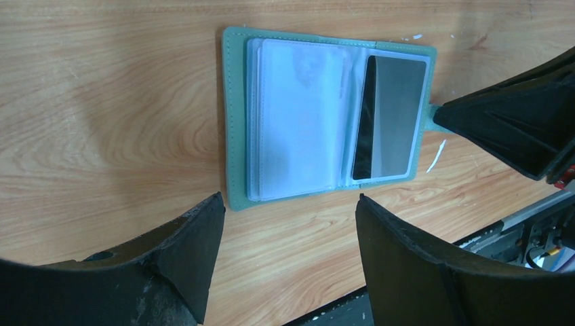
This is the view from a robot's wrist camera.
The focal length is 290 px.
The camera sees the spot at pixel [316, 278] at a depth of 24.0 cm.
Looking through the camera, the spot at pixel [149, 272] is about 7.0 cm away.
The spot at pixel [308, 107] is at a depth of 17.8 cm.
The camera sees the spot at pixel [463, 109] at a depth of 20.9 cm.
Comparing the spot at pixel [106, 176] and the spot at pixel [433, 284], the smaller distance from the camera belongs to the spot at pixel [433, 284].
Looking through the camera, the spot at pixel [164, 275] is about 7.7 cm away.
